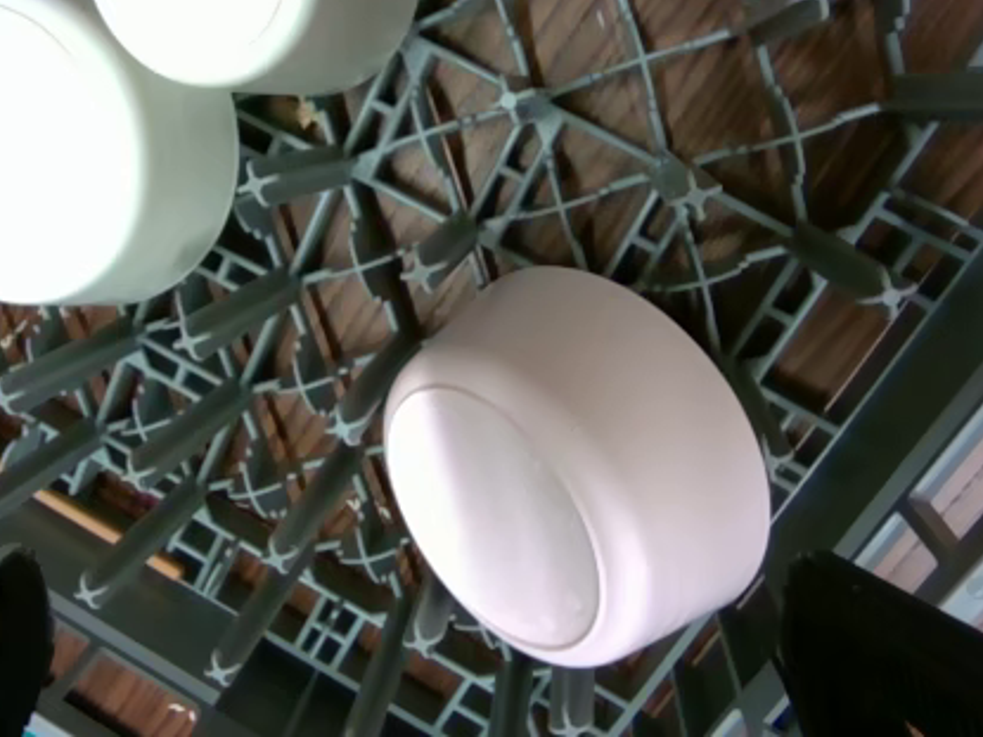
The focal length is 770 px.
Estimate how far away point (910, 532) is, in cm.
22.1
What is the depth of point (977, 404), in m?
0.213
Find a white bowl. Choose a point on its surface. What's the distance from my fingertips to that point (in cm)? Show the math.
Where the fingertips would meet: pixel (410, 590), depth ≈ 9.5 cm
White bowl: pixel (579, 472), depth ≈ 18.3 cm
Forward = object depth − fingertip depth = 18.3 − 9.5 = 8.8 cm
Right of the fingertips ≈ 4.0 cm
Down from the fingertips ≈ 0.4 cm
Total distance = √(forward² + right² + down²) = √(8.8² + 4.0² + 0.4²) = 9.7 cm
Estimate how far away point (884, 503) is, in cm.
22.7
